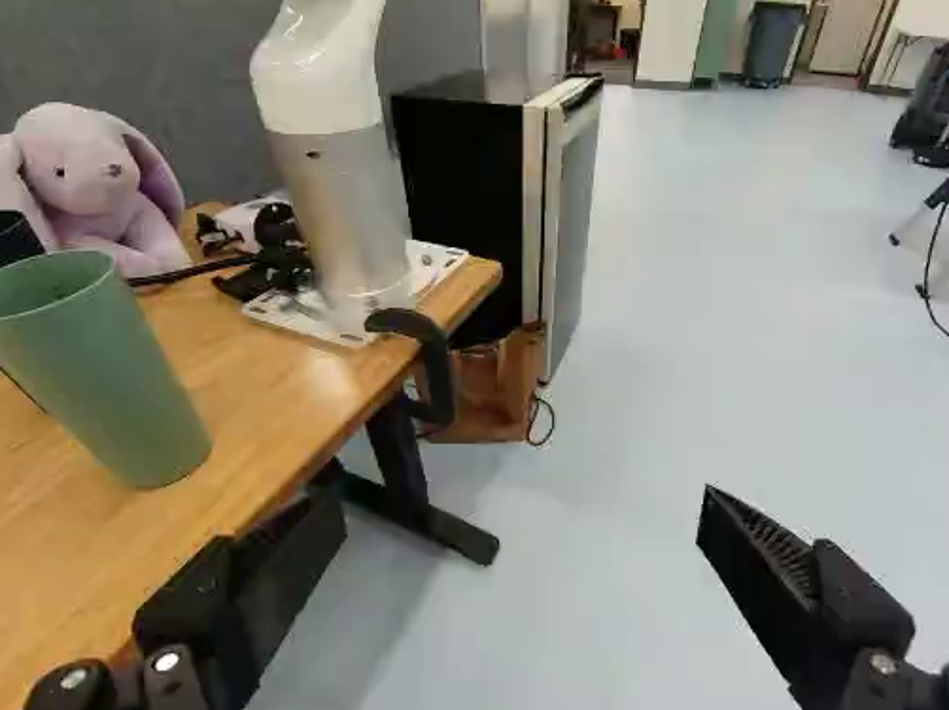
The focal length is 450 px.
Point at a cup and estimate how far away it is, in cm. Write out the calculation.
Location: (84, 363)
Endpoints: (45, 413), (142, 316)
Apparent size = sqrt((142 - 45)^2 + (413 - 316)^2) = 137 px
Real size: about 8.8 cm
Depth = focal length * real size / apparent size = 450 * 8.8 / 137 = 28.9 cm
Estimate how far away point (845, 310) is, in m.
1.91
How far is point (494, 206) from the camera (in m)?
1.17
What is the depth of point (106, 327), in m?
0.28
